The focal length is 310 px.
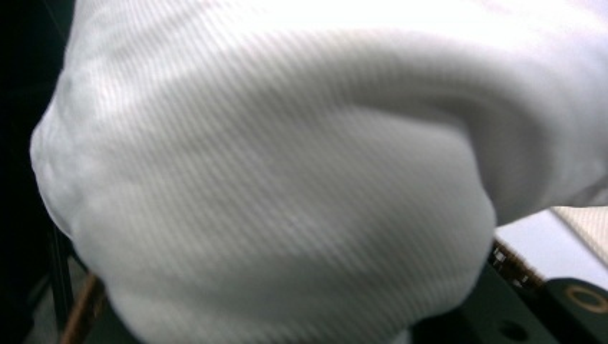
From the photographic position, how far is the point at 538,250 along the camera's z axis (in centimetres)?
30.7

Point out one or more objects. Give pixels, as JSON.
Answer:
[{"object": "cloth", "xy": [287, 178]}]

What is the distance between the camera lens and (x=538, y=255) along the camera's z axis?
0.989 feet

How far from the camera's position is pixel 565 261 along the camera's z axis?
292 mm

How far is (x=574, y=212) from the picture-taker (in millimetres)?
324

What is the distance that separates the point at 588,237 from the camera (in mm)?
300

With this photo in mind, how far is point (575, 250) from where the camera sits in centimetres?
29.9

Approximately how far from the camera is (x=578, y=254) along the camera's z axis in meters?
0.294
